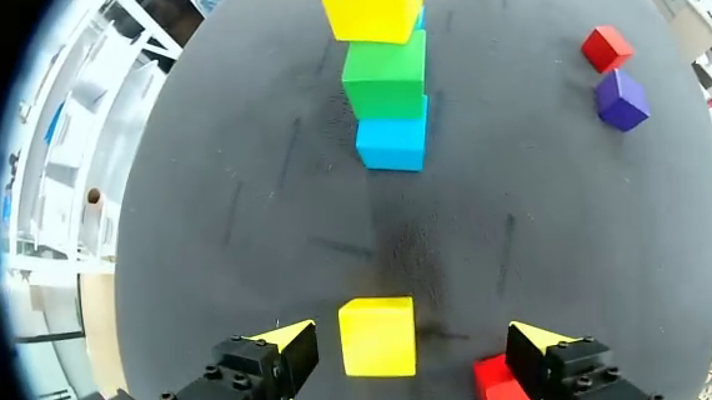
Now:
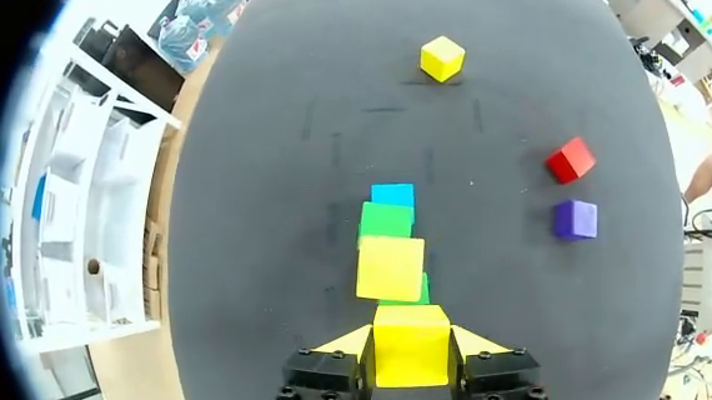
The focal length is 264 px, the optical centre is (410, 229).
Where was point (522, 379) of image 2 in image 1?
on the gripper
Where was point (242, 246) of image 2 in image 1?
[221, 86]
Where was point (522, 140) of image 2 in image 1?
[551, 26]
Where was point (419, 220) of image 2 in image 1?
[427, 56]
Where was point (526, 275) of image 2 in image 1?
[565, 145]
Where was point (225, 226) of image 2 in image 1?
[212, 73]
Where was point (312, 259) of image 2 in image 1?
[289, 88]
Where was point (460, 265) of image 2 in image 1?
[475, 107]
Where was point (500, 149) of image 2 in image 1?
[527, 24]
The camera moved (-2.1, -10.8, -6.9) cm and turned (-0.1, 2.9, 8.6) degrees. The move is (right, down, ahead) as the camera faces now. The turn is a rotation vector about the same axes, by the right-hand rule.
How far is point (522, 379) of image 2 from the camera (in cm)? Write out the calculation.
In image 1: it moves with the camera, so can't triangulate
Estimated depth ≈ 6.3 cm
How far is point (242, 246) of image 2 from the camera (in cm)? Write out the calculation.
In image 1: (221, 86)
Lens distortion: too large to triangulate
Estimated depth ≈ 21.1 cm
